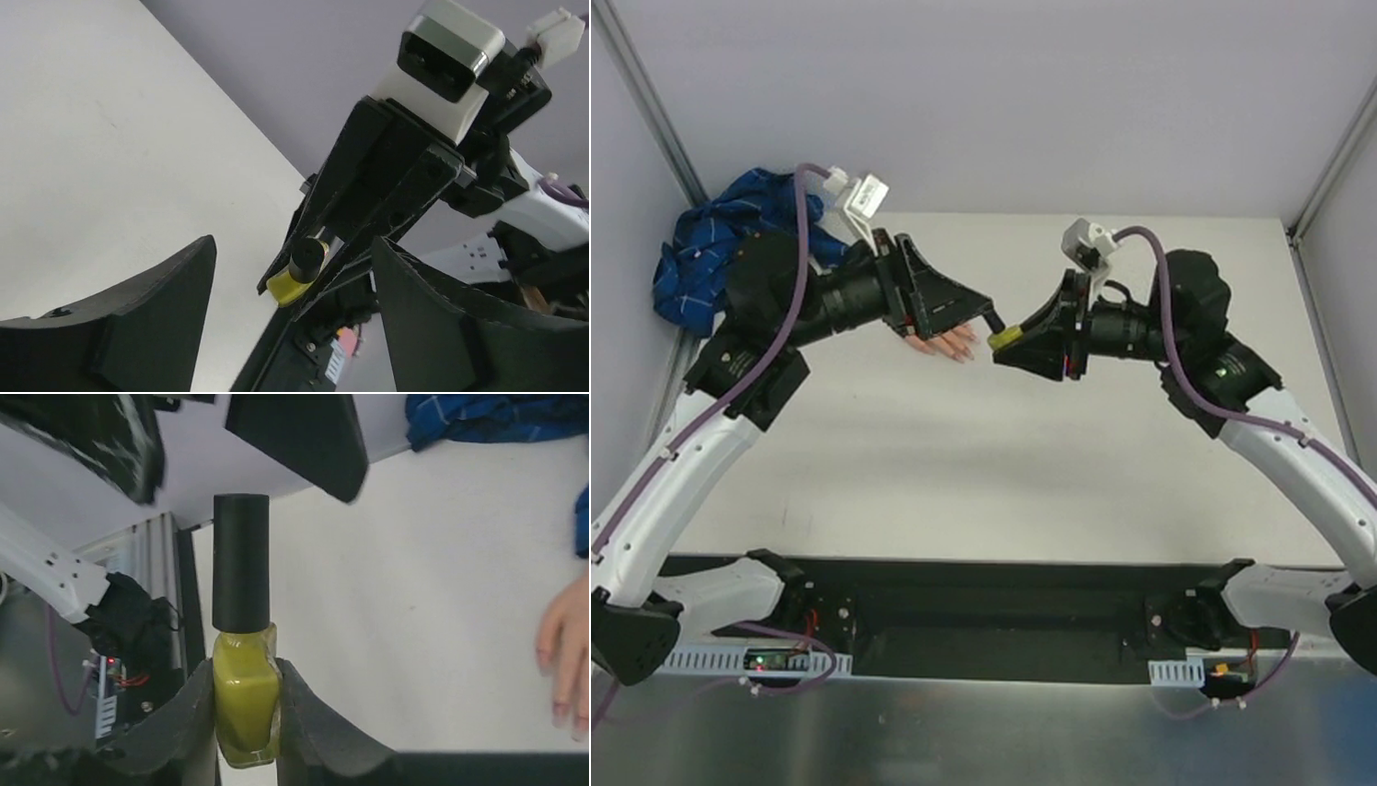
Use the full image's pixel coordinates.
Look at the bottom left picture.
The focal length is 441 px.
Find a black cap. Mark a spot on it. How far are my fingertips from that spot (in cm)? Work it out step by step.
Where the fingertips would meet: at (247, 671), depth ≈ 14.9 cm
Black cap: at (241, 563), depth ≈ 11.3 cm
Forward = object depth - fingertip depth = 11.3 - 14.9 = -3.6 cm
Right of the fingertips ≈ -0.1 cm
Down from the fingertips ≈ -3.2 cm
Total distance = sqrt(forward^2 + right^2 + down^2) = sqrt((-3.6)^2 + (-0.1)^2 + (-3.2)^2) = 4.8 cm
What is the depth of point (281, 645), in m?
0.569
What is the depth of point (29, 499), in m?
0.749
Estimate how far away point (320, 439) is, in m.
0.149
